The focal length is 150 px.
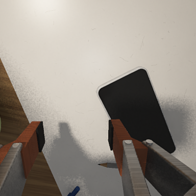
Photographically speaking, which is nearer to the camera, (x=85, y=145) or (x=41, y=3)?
(x=41, y=3)

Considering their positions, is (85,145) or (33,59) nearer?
(33,59)

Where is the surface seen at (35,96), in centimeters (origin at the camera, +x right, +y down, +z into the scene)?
(-8.4, -0.2, 19.5)

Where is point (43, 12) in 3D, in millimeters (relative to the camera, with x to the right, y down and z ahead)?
(-61, -96, 165)

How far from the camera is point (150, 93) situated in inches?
7.84

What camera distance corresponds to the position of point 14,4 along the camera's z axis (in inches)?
6.28

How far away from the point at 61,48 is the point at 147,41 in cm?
10.4

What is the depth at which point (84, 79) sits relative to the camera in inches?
7.63

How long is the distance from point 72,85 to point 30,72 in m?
0.055

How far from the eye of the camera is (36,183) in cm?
24.4

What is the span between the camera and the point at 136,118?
0.210 meters

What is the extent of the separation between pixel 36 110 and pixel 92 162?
0.119 metres

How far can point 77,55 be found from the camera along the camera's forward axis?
7.22 inches

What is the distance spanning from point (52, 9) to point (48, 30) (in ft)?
0.072

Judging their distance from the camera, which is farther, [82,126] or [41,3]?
[82,126]

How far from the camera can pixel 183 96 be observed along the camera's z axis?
214 mm

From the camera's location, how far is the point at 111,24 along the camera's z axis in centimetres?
17.6
